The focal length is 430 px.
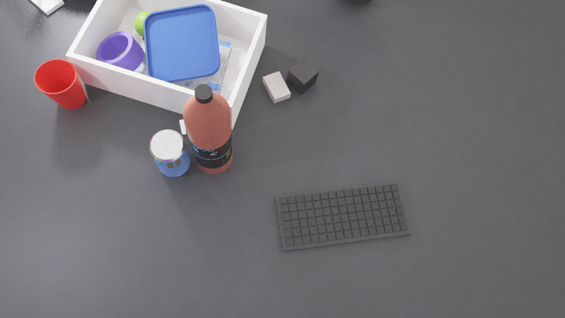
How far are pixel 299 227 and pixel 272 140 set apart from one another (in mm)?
224

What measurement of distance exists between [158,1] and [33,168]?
0.50m

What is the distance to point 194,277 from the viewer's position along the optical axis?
0.91 meters

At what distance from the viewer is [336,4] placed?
1.20 metres

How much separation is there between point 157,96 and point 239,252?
15.80 inches

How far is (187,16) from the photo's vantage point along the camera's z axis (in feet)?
3.32

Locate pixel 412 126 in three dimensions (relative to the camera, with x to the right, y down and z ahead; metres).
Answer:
(0.331, -0.083, 1.089)

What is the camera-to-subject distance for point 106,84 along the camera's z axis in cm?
100.9

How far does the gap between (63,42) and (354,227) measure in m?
0.85

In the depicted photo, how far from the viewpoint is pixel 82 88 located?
1.01 meters

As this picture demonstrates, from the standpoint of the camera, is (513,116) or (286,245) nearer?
(286,245)

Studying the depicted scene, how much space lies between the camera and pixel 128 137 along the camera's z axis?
39.65 inches

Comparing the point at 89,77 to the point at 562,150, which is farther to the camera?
the point at 562,150

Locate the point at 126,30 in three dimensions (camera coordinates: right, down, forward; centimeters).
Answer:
(-40.2, -33.1, 110.4)

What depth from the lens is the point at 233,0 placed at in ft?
3.85

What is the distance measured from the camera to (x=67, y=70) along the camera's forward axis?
97.9cm

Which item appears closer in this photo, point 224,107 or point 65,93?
point 224,107
